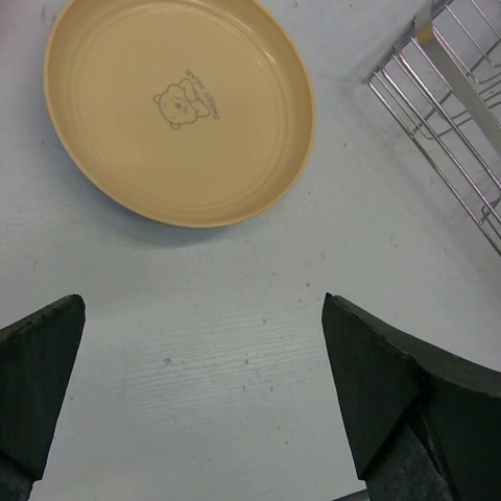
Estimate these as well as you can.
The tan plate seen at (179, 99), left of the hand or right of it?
left
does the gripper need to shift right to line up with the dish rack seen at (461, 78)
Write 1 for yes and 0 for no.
1
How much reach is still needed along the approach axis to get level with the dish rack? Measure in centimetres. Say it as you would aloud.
nineteen centimetres
